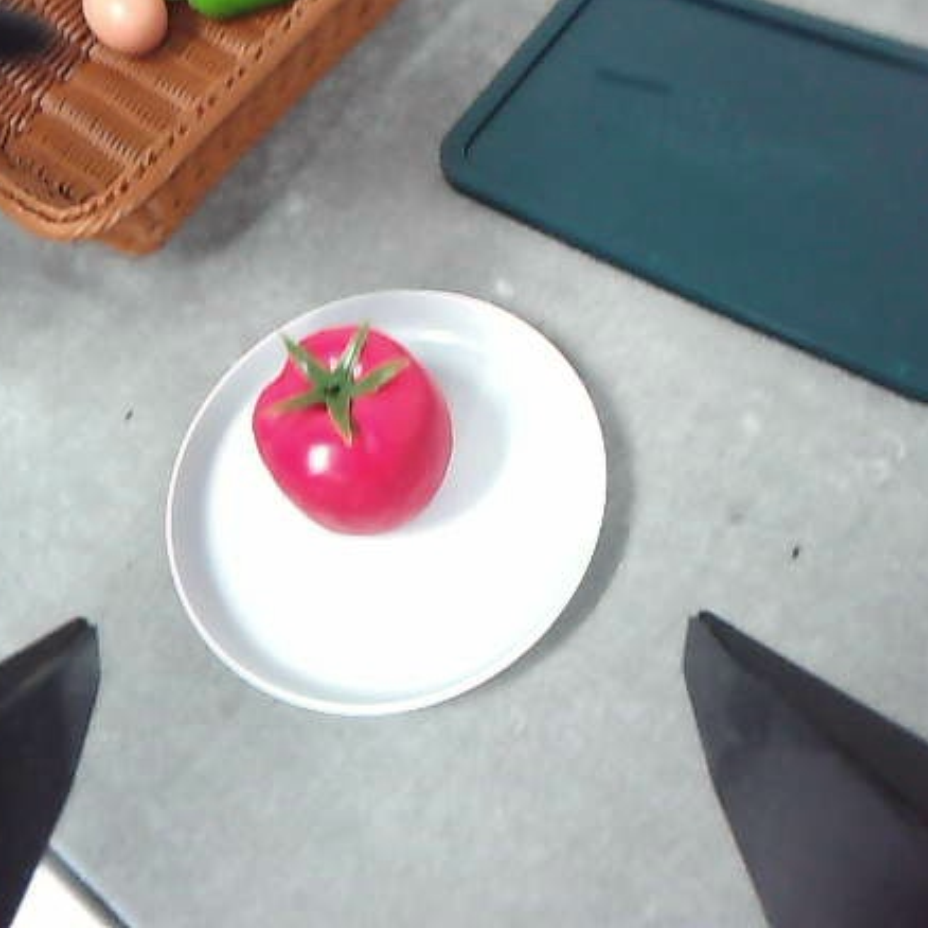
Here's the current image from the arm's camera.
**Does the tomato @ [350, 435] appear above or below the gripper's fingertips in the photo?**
Above.

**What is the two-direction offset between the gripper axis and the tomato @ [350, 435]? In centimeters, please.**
2 centimeters left, 6 centimeters down.

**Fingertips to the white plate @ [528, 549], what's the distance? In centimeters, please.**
26 centimeters.

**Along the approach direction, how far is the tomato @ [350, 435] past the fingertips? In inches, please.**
9 inches.

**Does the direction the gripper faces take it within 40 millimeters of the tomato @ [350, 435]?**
No.

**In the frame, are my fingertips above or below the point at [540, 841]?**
Above.

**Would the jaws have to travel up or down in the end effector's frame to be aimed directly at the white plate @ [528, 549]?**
Down.

